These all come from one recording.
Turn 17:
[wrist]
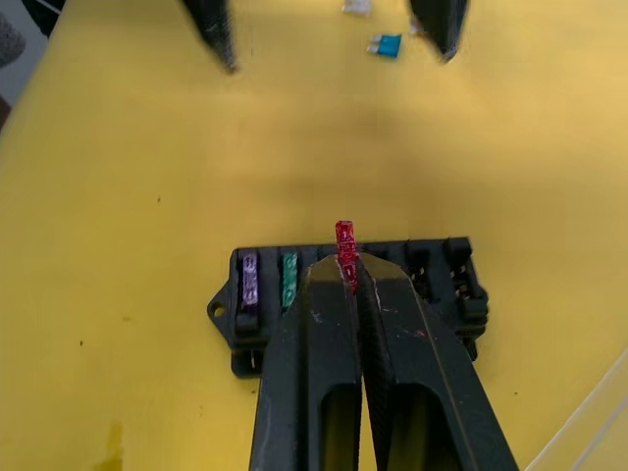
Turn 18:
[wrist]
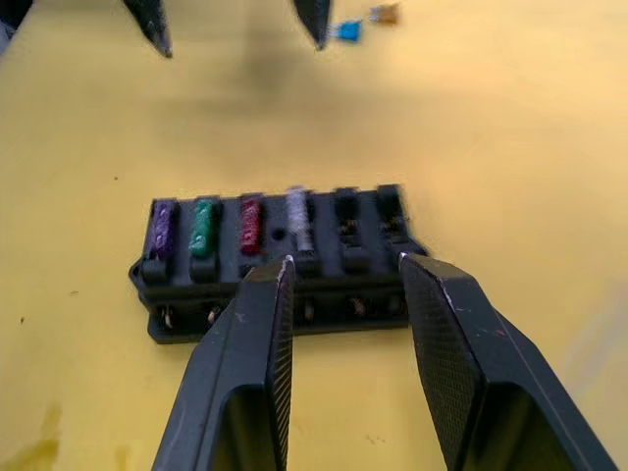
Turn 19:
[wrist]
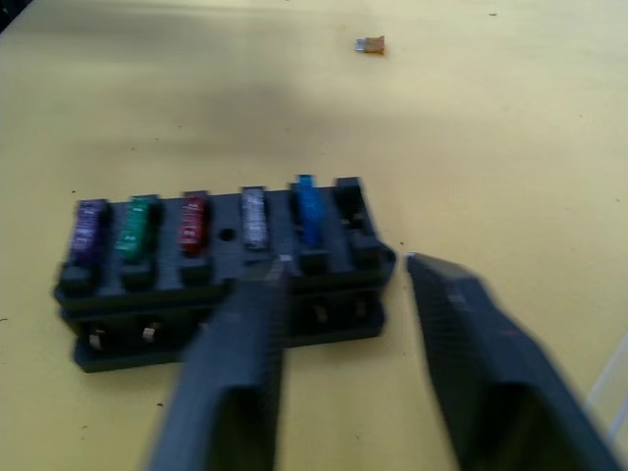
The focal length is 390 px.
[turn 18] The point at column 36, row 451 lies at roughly 0.127 m from the camera.
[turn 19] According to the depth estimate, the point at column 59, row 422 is 0.112 m from the camera.
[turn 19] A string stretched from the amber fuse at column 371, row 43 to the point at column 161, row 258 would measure 0.203 m.
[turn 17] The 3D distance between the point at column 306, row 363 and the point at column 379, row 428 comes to 0.018 m.
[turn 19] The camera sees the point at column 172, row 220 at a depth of 0.129 m.
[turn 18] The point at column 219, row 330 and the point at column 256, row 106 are 0.160 m apart.
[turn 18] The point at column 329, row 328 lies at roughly 0.143 m from the camera.
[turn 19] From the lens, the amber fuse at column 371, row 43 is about 0.249 m away.
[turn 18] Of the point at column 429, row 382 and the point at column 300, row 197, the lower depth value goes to the point at column 429, row 382.
